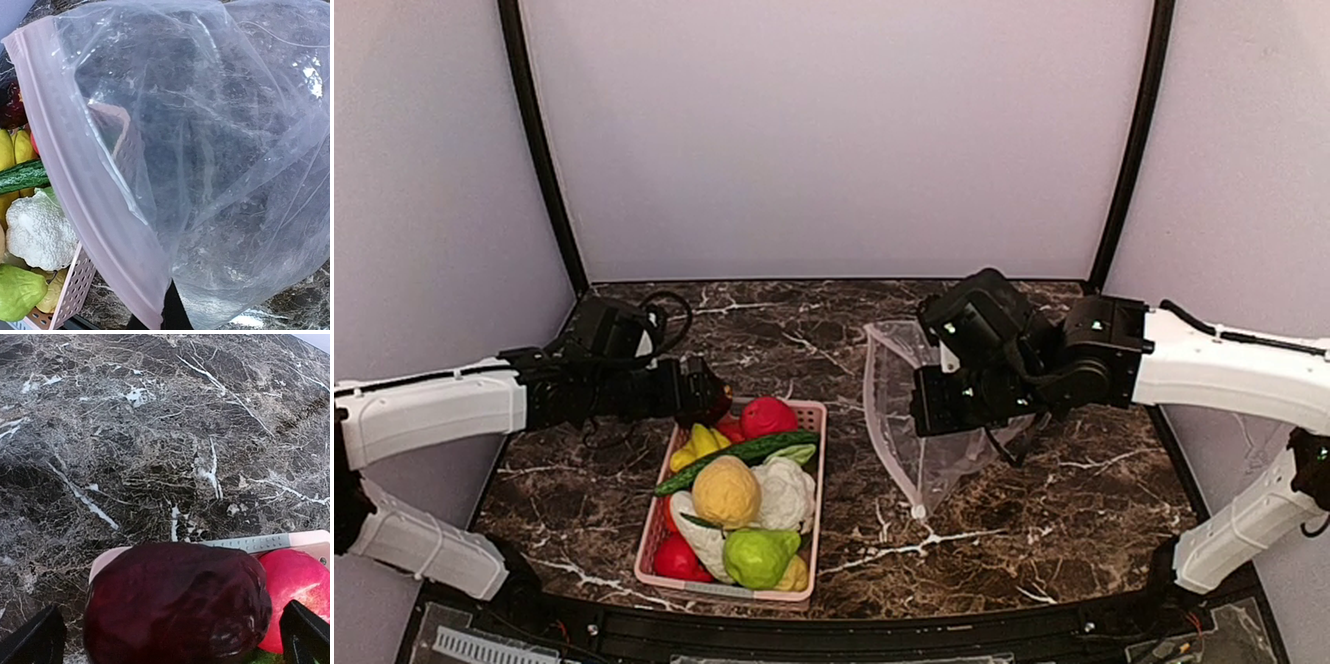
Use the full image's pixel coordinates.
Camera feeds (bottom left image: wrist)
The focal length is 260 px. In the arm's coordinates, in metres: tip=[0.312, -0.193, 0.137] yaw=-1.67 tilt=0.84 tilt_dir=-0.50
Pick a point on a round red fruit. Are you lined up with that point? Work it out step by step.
Round red fruit: at (300, 592)
Spot straight below the gripper: (173, 620)
Offset right in the picture ≈ 0.086 m
Offset up in the picture ≈ 0.002 m
Picture right, in the arm's axes = (cos(yaw), sin(yaw)) = (cos(-1.67), sin(-1.67)) = (-0.099, -0.995)
Picture up, in the arm's axes = (-sin(yaw), cos(yaw)) = (0.995, -0.099)
Move = offset right × picture right + offset up × picture up = 0.086 × (-0.099, -0.995) + 0.002 × (0.995, -0.099) = (-0.007, -0.086) m
Goal = tip + move = (0.312, -0.193) + (-0.007, -0.086) = (0.305, -0.279) m
Distance to move = √((-0.007)² + (-0.086)²) = 0.086 m
Lined up (within 0.02 m)? 0.086 ≥ 0.02, so no
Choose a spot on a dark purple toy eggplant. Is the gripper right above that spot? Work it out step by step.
Dark purple toy eggplant: at (178, 603)
Spot straight below the gripper: (173, 620)
Offset right in the picture ≈ -0.003 m
Offset up in the picture ≈ 0.009 m
Picture right, in the arm's axes = (cos(yaw), sin(yaw)) = (cos(-1.67), sin(-1.67)) = (-0.099, -0.995)
Picture up, in the arm's axes = (-sin(yaw), cos(yaw)) = (0.995, -0.099)
Move = offset right × picture right + offset up × picture up = -0.003 × (-0.099, -0.995) + 0.009 × (0.995, -0.099) = (0.009, 0.002) m
Goal = tip + move = (0.312, -0.193) + (0.009, 0.002) = (0.321, -0.191) m
Distance to move = √(0.009² + 0.002²) = 0.009 m
Lined up (within 0.02 m)? 0.009 < 0.02, so yes
